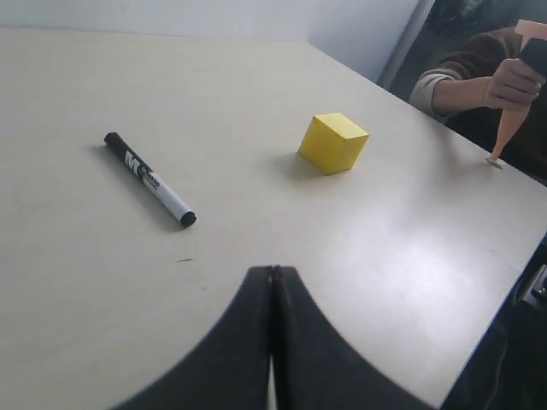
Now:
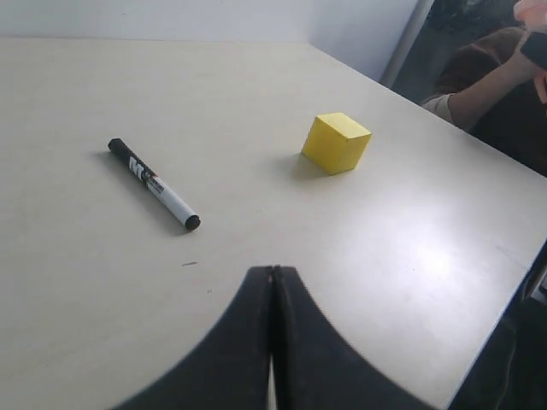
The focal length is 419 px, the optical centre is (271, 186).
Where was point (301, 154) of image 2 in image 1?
[298, 153]
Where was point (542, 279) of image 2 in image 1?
[534, 283]
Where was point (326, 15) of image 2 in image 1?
[326, 15]
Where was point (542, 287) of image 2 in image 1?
[534, 290]
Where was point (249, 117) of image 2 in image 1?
[247, 115]
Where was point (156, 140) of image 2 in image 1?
[154, 136]
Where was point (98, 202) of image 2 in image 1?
[94, 197]
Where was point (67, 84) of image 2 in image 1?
[64, 77]
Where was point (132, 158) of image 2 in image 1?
[128, 152]
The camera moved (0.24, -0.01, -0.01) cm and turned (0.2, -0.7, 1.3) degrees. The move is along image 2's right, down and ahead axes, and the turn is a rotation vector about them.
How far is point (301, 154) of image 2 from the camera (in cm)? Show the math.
Same point in image 1: (298, 153)
Lens distortion: small
Corrected for the turn = (298, 153) rotated by (-0.2, 0.7, -1.3) degrees = (302, 154)
Shift in x = 302 - 301 = 1 px, too small to triangulate
Depth ≈ 59.3 cm
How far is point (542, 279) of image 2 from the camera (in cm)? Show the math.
Same point in image 1: (534, 283)
Lens distortion: small
Corrected for the turn = (534, 283) rotated by (-0.2, 0.7, -1.3) degrees = (544, 279)
Shift in x = 544 - 542 = 2 px, too small to triangulate
Depth ≈ 46.7 cm
